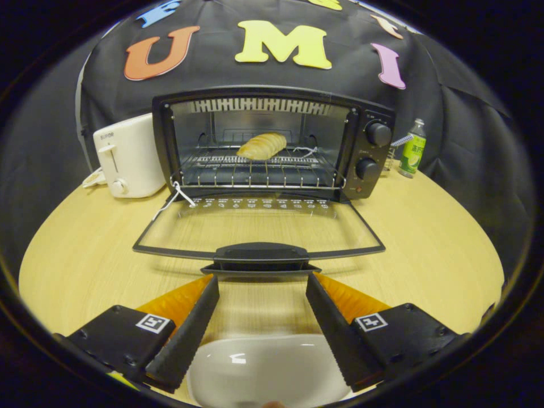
Distance between the spot at pixel (141, 243) and the black door handle located at (260, 254) please
Answer in mm. Digits only.
Answer:
122
If you measured from the camera, would the spot at pixel (398, 255) or the spot at pixel (141, 243) be closer?
Answer:
spot at pixel (141, 243)
Give the depth of the spot at pixel (116, 289) relative to the camera. Answer in mm. Digits only.
Answer:
127
